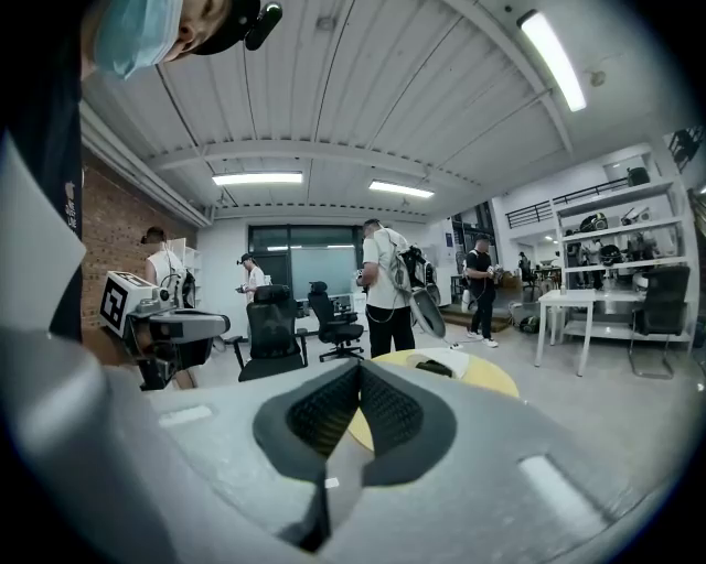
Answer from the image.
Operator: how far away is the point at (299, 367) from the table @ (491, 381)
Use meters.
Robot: 1.34 m
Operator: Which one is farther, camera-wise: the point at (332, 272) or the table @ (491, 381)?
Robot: the point at (332, 272)
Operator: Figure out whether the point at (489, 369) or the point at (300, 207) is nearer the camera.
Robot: the point at (489, 369)
